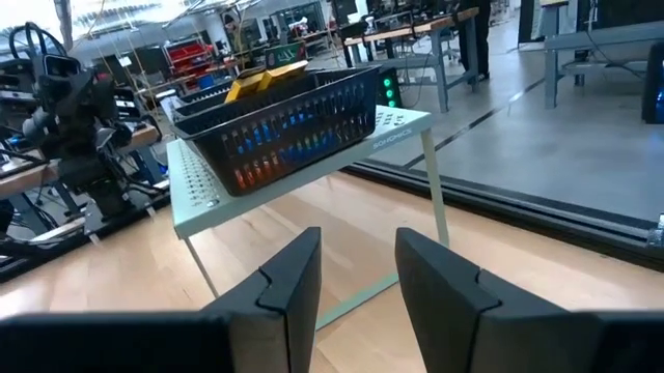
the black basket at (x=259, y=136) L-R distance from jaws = 5.8 cm left
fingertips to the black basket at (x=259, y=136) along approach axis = 12.7 cm
